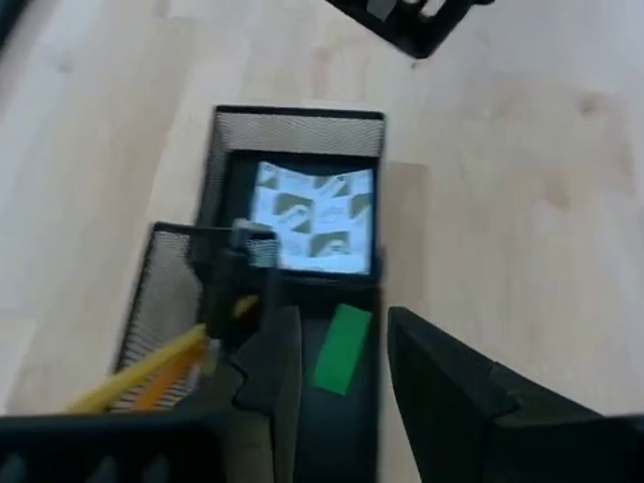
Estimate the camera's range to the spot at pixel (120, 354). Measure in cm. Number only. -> 15.0
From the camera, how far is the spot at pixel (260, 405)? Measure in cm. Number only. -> 6.1
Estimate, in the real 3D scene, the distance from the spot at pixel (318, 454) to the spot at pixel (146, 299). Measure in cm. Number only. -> 12.3
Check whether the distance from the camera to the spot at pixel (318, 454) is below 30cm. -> yes
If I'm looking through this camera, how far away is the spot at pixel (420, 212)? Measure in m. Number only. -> 0.286
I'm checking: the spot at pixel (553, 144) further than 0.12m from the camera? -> yes
